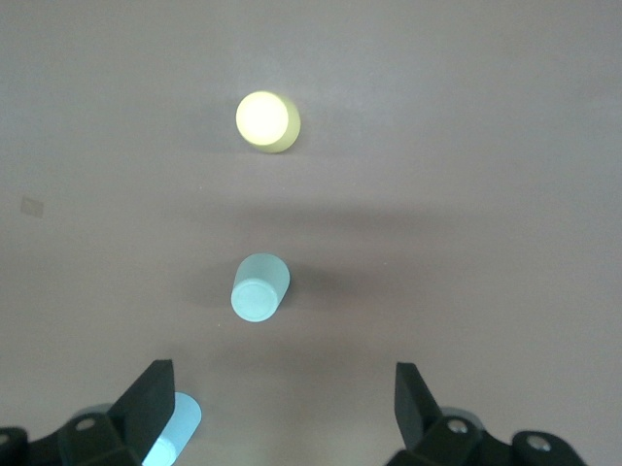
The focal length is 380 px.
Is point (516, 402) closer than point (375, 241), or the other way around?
point (375, 241)

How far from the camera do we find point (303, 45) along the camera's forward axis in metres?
0.461

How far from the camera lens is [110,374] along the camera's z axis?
57.0 cm

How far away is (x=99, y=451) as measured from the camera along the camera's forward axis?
0.314 ft

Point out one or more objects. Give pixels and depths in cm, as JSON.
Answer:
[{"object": "mint cup", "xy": [259, 288], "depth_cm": 44.6}, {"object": "yellow cup", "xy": [267, 122], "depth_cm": 40.4}]

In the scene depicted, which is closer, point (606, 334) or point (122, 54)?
point (122, 54)

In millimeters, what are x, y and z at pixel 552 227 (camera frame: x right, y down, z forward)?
(325, -9, 507)

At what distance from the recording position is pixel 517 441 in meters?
0.099

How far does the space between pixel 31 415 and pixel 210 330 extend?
32.9cm

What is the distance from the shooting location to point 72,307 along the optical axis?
0.545m

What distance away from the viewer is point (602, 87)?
466 mm

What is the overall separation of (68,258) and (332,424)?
18.22 inches

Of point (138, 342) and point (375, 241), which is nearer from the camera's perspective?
point (375, 241)

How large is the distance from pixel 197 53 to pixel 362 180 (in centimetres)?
26.1

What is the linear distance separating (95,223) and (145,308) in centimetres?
13.7

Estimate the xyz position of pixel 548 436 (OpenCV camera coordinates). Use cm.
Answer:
(6.2, 5.4, 9.9)

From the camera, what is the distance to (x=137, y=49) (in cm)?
46.5

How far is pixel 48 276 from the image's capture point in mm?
534
